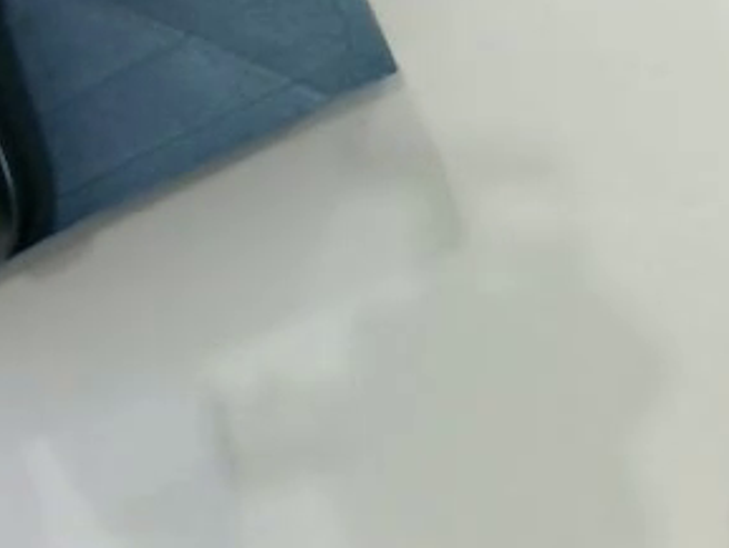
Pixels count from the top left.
Q1. Tell me the distance from the camera to point 558,213.
A1. roughly 37 centimetres

Q2. how far away is point 674,422 from the camera in this shot
A2. roughly 36 centimetres

Q3. how far is point 604,468 from point 674,422 in real life
A3. roughly 4 centimetres

Q4. Point 359,112 — depth?
A4. roughly 37 centimetres

Q5. How far apart, point to point, are point 97,188 and point 558,213?
A5. roughly 18 centimetres

Q6. Which is closer: point 604,468, point 97,188?
A6. point 97,188

Q7. Estimate depth: point 397,405.
A7. roughly 37 centimetres

Q8. From this vantage point, how far off is point 629,281?
A8. roughly 37 centimetres

